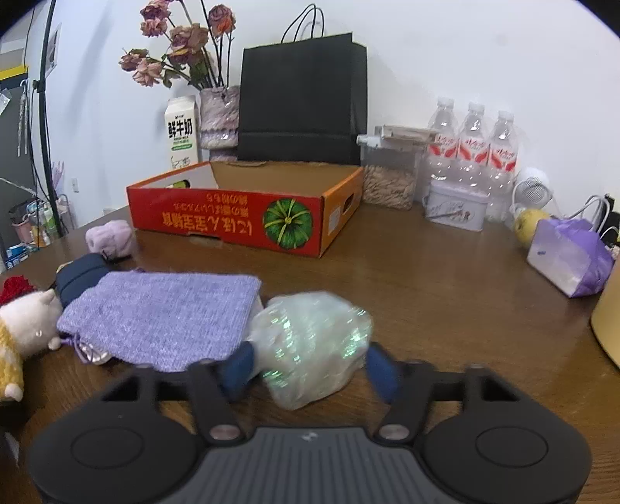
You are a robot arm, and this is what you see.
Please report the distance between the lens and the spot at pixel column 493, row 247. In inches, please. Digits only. 14.4
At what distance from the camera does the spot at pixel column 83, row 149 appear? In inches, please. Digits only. 38.8
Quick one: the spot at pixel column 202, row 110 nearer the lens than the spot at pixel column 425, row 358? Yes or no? No
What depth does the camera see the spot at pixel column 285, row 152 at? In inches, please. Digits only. 20.6
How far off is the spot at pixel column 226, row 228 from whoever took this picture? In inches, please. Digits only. 13.3
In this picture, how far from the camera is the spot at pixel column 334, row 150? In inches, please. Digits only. 18.9
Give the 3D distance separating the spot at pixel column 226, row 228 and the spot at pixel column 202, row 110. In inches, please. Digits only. 15.7
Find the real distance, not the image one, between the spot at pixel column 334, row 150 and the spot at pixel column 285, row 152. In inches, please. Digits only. 4.1
